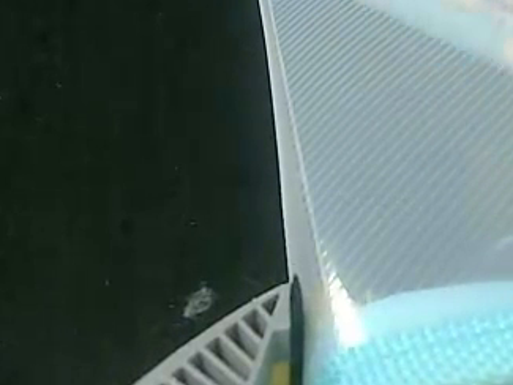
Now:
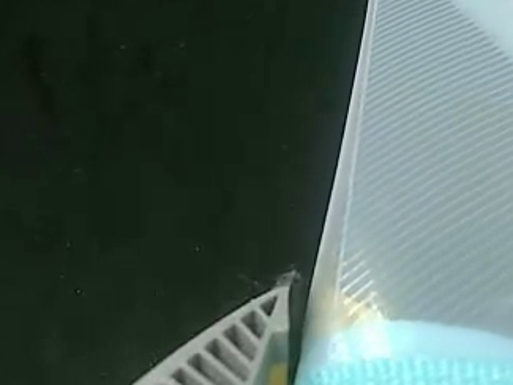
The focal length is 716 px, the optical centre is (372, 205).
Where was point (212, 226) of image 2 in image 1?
[118, 257]
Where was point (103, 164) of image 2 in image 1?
[1, 216]
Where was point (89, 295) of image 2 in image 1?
[9, 347]
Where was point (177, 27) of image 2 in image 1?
[51, 68]
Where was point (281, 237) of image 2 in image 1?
[189, 256]
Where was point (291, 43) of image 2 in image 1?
[165, 64]
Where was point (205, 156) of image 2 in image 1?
[100, 190]
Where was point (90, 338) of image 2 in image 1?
out of view
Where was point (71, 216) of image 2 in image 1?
out of view
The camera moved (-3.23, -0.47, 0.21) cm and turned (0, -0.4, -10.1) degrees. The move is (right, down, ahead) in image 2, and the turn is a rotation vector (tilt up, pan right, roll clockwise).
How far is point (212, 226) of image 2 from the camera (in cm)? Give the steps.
Same point in image 1: (118, 257)
Lens distortion: small
Without the rotation = (118, 257) rotated by (0, 0.4, 10.1) degrees = (118, 212)
Disparity in x = 118 − 212 = -94 px
Pixels from centre = 118 − 372 = -254 px
Depth = (focal length × move right − pixels from centre × move ahead) ÷ disparity = (716 × (-3.23) − (-254) × 0.21) ÷ (-94) = (-2312.68 − (-53.34)) ÷ (-94) = -2259.34 ÷ (-94) = 24.0 cm
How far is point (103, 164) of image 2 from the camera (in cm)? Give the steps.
Same point in image 1: (1, 216)
Lens distortion: small
Without the rotation = (1, 216) rotated by (0, 0.4, 10.1) degrees = (11, 151)
Disparity in x = 11 − 103 = -92 px
Pixels from centre = 11 − 372 = -361 px
Depth = (focal length × move right − pixels from centre × move ahead) ÷ disparity = (716 × (-3.23) − (-361) × 0.21) ÷ (-92) = (-2312.68 − (-75.81)) ÷ (-92) = -2236.87 ÷ (-92) = 24.3 cm
